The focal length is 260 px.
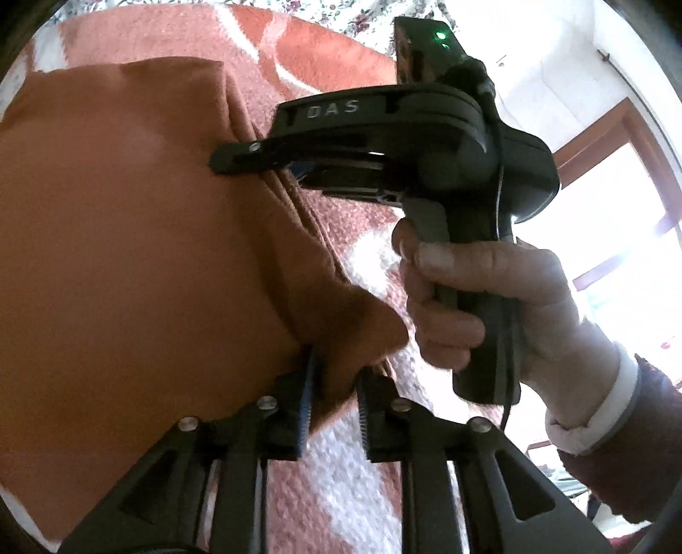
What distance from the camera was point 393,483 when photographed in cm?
15.3

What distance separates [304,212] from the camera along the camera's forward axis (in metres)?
0.15

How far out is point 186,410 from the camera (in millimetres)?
83

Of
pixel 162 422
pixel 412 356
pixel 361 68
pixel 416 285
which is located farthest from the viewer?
pixel 361 68

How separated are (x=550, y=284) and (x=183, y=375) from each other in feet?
0.52

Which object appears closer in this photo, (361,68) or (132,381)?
(132,381)

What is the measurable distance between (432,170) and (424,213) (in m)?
0.02

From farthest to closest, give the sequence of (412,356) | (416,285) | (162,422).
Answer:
(412,356) > (416,285) > (162,422)

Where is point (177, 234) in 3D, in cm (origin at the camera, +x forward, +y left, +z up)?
(10.5, 7.5, 2.3)

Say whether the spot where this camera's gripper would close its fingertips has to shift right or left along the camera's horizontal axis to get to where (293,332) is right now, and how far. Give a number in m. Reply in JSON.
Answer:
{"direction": "left", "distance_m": 0.021}

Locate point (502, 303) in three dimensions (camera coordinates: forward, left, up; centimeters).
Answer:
(10.8, -7.9, -0.9)

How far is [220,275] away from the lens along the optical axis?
11.1cm

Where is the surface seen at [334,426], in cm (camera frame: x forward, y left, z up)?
(14.5, 0.2, -8.7)

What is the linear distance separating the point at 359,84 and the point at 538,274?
1.406 feet

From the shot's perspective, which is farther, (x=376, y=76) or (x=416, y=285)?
(x=376, y=76)

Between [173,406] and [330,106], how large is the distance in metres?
0.13

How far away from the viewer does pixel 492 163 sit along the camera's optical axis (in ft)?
0.27

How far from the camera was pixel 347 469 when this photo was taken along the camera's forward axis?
0.459ft

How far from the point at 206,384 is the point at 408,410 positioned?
79mm

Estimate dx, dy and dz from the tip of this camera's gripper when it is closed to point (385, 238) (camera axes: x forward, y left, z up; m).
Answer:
(0.123, -0.048, 0.080)

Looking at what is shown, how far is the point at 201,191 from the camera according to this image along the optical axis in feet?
0.39

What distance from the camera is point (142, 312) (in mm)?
87

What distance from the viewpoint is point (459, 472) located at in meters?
0.06

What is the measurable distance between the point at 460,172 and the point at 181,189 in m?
0.13

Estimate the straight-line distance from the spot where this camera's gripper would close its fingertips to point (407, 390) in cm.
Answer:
10.3

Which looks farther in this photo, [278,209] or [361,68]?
[361,68]

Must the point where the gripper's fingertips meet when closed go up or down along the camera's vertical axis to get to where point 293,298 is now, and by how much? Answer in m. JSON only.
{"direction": "up", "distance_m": 0.028}
